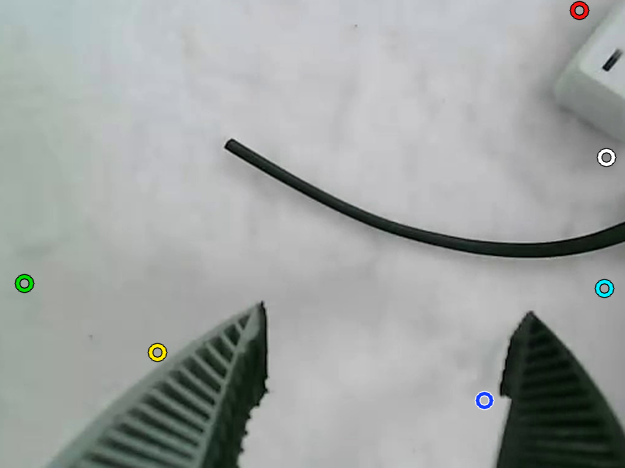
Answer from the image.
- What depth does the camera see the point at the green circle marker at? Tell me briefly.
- 7.0 inches or so.
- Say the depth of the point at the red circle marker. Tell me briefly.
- Maybe 6.7 inches.
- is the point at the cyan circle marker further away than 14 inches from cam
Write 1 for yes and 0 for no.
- 0
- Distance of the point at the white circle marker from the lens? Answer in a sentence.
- It's about 6.4 inches away.
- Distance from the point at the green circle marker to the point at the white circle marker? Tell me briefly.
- Looks like 7.1 inches.
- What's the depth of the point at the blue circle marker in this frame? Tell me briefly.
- 6.3 inches or so.
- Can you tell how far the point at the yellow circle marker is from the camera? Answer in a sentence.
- The point at the yellow circle marker sits about 6.7 inches away.
